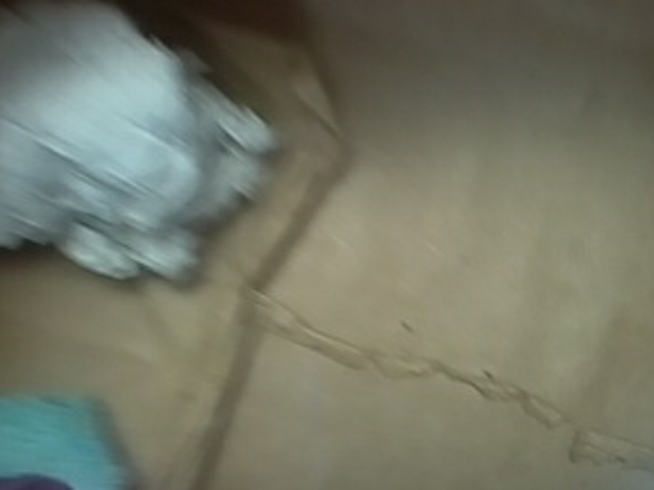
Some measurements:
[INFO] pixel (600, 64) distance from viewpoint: 16 cm
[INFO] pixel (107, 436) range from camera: 16 cm
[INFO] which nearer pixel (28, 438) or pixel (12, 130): pixel (12, 130)
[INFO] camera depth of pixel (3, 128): 13 cm
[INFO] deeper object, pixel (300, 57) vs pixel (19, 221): pixel (300, 57)
